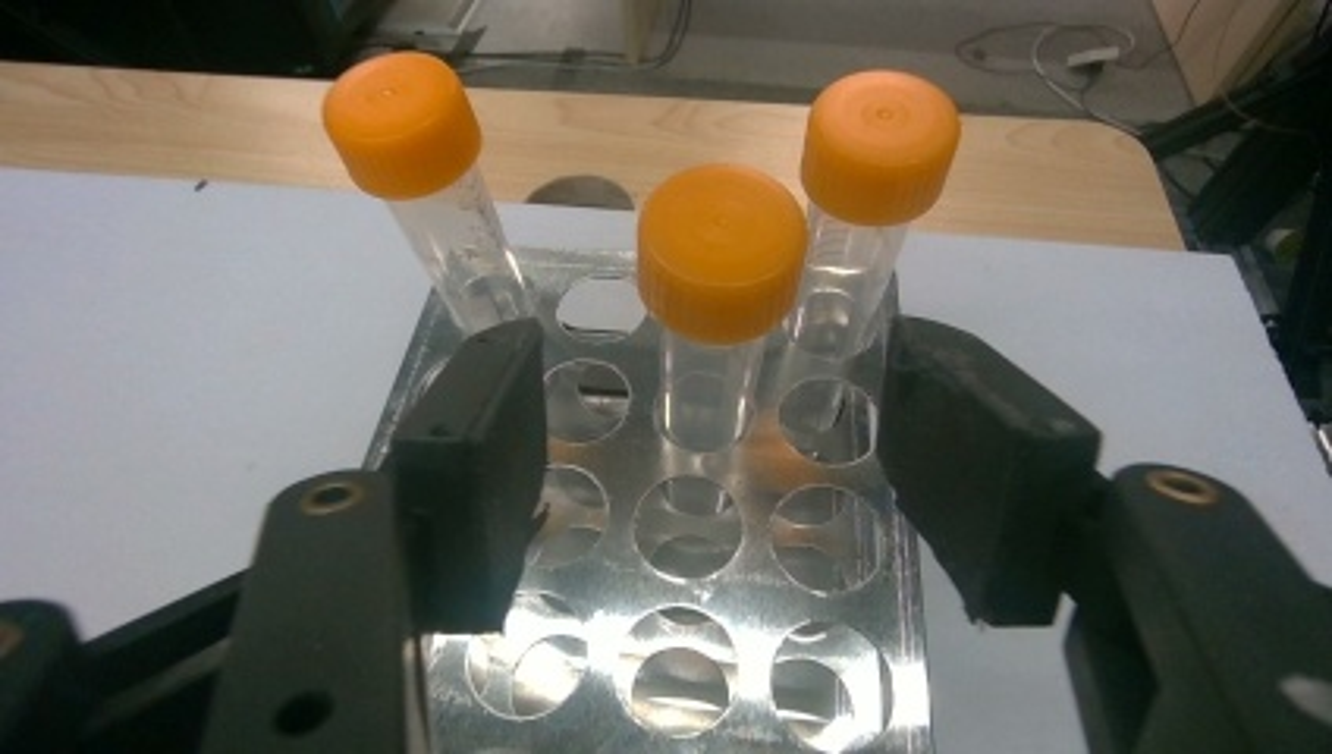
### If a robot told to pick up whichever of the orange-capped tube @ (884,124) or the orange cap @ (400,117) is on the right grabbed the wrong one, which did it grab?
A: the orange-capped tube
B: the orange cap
B

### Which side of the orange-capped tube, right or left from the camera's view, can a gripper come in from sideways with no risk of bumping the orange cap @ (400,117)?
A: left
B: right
B

